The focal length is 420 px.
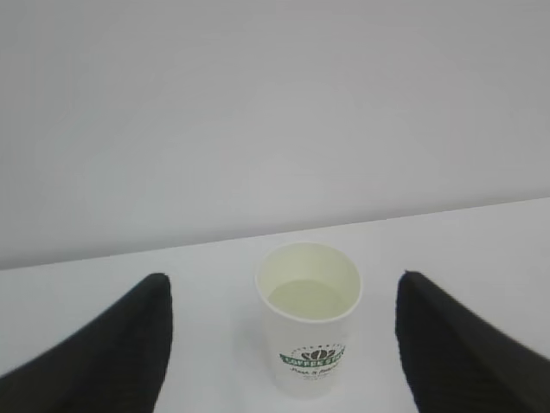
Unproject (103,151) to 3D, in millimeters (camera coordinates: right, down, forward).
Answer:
(-186, -60, 461)

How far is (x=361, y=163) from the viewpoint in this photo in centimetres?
54.4

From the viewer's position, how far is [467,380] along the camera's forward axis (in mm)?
79

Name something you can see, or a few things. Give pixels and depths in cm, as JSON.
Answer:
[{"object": "cup", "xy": [309, 329], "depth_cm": 30.2}]

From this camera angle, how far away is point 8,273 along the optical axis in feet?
1.65

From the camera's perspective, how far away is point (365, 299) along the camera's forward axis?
0.47 metres

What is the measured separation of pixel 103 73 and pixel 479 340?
0.42 meters

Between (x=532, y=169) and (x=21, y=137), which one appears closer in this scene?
(x=21, y=137)

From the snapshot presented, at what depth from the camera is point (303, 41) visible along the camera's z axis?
17.08 inches

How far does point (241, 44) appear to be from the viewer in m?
0.42

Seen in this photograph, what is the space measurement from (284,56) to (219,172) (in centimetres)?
15.6

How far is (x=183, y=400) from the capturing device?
1.210ft

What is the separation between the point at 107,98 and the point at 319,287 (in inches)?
10.99

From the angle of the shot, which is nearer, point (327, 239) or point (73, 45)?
point (73, 45)

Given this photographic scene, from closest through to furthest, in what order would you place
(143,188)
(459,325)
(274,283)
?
1. (459,325)
2. (274,283)
3. (143,188)

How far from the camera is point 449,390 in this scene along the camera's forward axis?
0.09 m

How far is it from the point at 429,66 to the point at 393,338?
11.79 inches

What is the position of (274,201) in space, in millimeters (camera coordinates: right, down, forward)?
(-1, -7, 553)
